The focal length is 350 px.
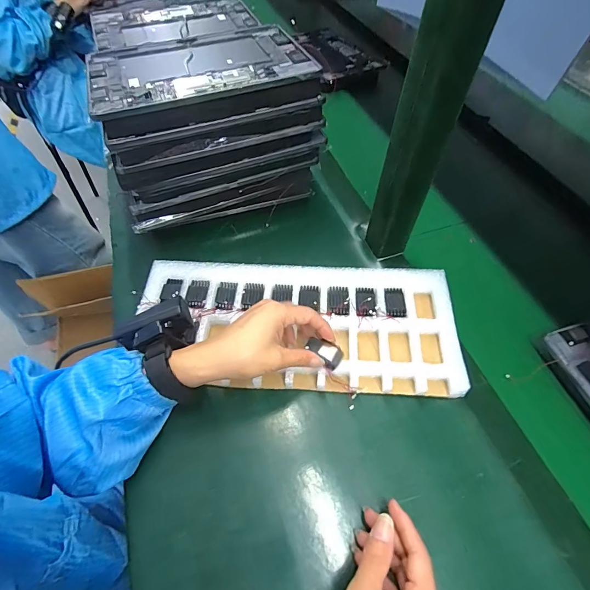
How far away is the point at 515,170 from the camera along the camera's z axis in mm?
632

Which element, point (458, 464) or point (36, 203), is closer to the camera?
point (458, 464)

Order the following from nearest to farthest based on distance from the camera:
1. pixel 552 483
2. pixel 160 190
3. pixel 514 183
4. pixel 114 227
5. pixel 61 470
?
1. pixel 61 470
2. pixel 552 483
3. pixel 160 190
4. pixel 114 227
5. pixel 514 183

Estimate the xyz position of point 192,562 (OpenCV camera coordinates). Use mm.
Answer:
(-89, 233, 303)

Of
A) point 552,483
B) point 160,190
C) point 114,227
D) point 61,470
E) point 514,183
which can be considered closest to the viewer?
point 61,470

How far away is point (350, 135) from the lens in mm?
690

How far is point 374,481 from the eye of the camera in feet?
1.093

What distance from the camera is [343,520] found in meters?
0.316

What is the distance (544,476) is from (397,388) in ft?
0.503

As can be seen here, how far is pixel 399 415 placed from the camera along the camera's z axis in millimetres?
367

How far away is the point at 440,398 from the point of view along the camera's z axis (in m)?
0.373

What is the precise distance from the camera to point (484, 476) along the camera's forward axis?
0.333 meters

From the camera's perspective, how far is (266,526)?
1.037 ft

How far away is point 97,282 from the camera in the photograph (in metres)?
0.825

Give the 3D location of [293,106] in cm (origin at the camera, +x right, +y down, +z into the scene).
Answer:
(-0.2, -22.1, 40.7)

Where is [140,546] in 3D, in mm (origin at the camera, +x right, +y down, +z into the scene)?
(-137, 223, 308)

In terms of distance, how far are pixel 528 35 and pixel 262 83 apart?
0.451 meters

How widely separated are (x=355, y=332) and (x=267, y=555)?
0.748 ft

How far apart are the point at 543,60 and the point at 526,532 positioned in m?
0.659

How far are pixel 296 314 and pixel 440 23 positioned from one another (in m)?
0.267

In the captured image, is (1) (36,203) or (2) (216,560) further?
(1) (36,203)

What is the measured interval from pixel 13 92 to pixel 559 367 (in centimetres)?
151.4

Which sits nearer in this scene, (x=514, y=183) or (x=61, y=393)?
(x=61, y=393)
